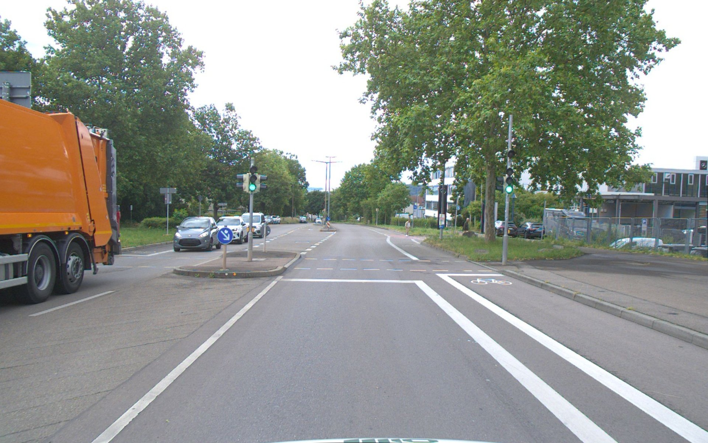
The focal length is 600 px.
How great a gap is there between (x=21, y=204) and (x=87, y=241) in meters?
2.44

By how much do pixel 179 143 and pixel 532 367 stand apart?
40374 millimetres

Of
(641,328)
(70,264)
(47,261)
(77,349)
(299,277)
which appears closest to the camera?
(77,349)

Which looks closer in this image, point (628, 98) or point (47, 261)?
point (47, 261)

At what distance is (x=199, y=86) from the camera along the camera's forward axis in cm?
4545

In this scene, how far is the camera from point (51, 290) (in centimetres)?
1065

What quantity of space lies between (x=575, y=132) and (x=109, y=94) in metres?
28.1

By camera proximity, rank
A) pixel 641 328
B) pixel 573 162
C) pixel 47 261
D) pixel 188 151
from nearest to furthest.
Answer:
1. pixel 641 328
2. pixel 47 261
3. pixel 573 162
4. pixel 188 151

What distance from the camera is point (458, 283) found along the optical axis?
14.2 meters

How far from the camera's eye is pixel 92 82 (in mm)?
39466

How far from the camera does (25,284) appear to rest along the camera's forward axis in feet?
32.0

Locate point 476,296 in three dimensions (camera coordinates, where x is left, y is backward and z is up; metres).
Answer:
(-2.33, -11.85, -1.49)

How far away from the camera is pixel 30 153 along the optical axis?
10.1m

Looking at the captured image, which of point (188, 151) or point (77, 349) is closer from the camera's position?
point (77, 349)

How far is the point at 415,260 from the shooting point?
2125 cm

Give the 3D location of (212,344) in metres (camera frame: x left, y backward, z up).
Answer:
(1.78, -7.19, -1.46)

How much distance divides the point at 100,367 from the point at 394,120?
2105 centimetres

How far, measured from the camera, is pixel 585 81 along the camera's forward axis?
86.3ft

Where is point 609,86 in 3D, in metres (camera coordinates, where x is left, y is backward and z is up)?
(-11.96, -28.54, 5.99)

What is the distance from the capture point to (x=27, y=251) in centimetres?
986

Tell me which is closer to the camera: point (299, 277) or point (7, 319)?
point (7, 319)

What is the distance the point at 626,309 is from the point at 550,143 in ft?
57.3

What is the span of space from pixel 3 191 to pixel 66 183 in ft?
6.78
